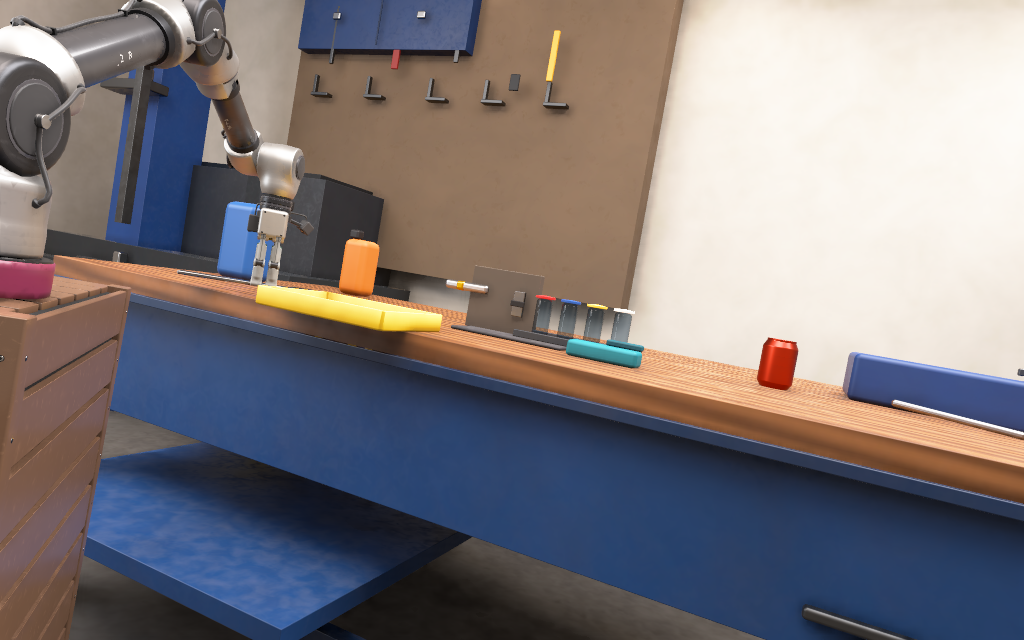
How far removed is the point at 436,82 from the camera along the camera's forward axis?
3.483m

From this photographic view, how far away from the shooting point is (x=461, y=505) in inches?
45.82

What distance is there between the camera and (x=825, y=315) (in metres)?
2.854

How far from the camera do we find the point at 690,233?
3.096 m

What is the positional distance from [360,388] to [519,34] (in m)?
2.582

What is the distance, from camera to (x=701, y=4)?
3104 mm

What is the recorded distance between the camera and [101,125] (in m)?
3.942

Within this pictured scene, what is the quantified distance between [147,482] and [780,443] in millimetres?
1461

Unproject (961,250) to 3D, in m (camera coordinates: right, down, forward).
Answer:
(1.808, -0.280, 2.659)

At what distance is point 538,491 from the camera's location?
110.6cm

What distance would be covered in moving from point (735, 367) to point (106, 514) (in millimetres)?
1559

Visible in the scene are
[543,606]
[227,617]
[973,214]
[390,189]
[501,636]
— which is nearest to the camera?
[227,617]

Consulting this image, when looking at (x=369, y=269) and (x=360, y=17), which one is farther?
(x=360, y=17)

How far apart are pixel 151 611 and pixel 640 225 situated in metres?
2.403

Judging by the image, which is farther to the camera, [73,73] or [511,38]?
[511,38]

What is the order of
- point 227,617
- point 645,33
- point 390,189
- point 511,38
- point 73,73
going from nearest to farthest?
point 73,73 < point 227,617 < point 645,33 < point 511,38 < point 390,189

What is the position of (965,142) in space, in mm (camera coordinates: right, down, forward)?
(1827, -715, 2664)

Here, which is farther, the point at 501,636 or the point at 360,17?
the point at 360,17

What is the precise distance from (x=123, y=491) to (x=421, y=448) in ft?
2.724

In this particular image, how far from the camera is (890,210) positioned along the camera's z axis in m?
2.765

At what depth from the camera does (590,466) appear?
3.512 ft

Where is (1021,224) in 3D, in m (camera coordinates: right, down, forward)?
(1.989, -0.373, 2.582)

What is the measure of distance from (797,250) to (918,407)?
5.795ft
